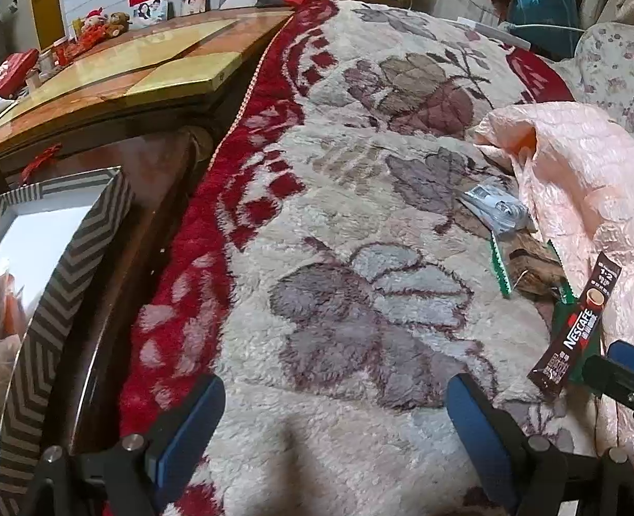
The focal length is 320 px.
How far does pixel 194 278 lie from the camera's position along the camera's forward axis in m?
0.205

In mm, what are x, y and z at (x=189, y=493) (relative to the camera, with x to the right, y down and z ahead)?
(-69, 119, 119)

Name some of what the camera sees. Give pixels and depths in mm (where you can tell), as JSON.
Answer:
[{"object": "Nescafe stick", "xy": [576, 333], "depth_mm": 152}, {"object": "silver packet", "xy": [495, 208], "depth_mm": 230}, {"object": "chevron-patterned box", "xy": [58, 292]}, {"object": "floral blanket", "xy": [349, 226], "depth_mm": 229}, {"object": "brown snack pack", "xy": [533, 271], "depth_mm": 190}, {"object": "pink quilt", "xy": [609, 205]}]

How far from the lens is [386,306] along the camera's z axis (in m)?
0.187

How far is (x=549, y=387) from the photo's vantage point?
0.462 ft

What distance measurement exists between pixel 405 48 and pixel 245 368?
1.401ft

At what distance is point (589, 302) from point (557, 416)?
8.6 cm

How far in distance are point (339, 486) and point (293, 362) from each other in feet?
0.224

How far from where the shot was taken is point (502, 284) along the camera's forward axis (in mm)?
204

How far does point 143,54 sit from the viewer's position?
58.2cm

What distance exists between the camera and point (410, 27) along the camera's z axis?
381 mm

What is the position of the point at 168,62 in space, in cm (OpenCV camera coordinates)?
(-29.3, -39.0, 48.1)

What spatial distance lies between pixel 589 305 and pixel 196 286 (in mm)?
279

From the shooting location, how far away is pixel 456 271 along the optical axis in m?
0.209

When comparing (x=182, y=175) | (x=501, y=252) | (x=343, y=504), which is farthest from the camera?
(x=182, y=175)

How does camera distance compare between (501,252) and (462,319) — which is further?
(501,252)

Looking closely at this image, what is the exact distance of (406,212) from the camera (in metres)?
0.243

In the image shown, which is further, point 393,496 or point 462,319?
point 462,319
